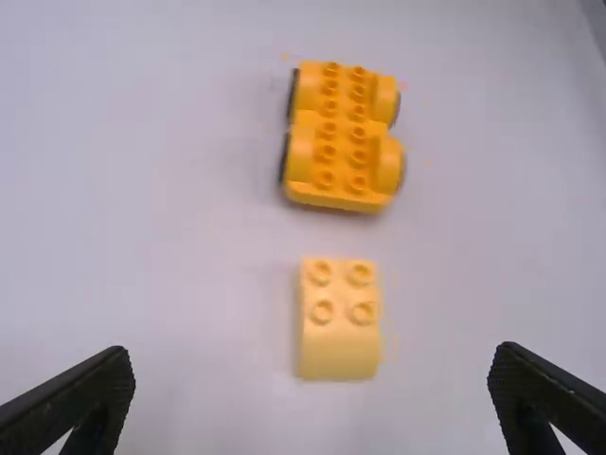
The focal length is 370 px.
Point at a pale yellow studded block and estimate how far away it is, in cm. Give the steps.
Pixel: (339, 320)
Edges: (338, 260), (338, 380)
Size in pixels = 380 - 260 = 120 px
Physical size ≈ 4.9 cm
Depth = focal length * physical size / size in pixels = 370 * 4.9 / 120 = 15.1 cm
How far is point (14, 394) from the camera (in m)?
0.136
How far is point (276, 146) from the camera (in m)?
0.209
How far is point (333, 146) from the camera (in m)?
0.179
